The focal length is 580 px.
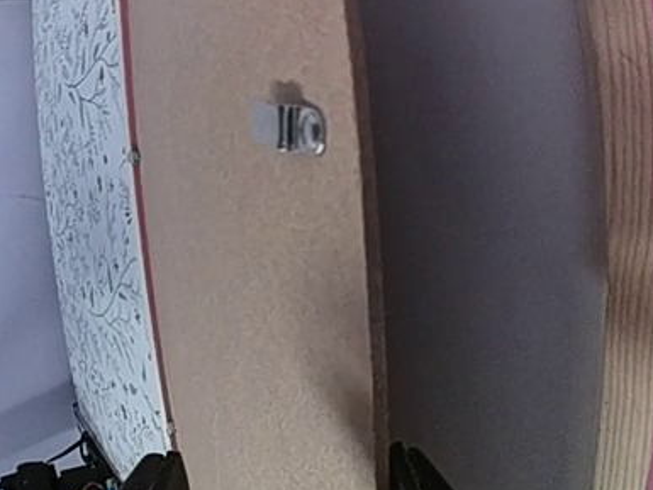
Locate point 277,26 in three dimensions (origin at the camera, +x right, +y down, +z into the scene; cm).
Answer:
(-1.0, -4.4, 11.1)

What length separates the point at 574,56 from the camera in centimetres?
12.5

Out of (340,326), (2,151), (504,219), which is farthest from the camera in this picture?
(2,151)

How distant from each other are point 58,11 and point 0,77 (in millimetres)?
314

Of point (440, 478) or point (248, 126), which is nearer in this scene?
point (440, 478)

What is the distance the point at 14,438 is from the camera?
872 millimetres

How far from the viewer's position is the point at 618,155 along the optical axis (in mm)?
115

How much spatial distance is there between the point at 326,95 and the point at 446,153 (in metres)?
0.07

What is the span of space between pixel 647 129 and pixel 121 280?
0.46 meters

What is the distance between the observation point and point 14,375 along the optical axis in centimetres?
86.9

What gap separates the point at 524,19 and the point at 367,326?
0.296 ft

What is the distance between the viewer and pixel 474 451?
0.570ft

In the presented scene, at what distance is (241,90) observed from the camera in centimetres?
13.4

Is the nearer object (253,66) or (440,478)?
(440,478)

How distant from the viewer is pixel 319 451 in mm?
119

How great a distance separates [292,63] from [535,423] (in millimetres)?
117

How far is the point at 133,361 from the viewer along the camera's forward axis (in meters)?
0.51

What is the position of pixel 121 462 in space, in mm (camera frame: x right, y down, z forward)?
(-249, 277, 661)

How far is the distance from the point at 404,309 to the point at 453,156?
0.182 feet

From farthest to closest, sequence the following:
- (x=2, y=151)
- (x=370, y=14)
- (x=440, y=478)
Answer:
(x=2, y=151) > (x=370, y=14) > (x=440, y=478)

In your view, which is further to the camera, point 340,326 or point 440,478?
point 340,326

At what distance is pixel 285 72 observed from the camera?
111 millimetres

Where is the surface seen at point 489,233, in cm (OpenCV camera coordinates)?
(4.5, -0.3, 15.7)
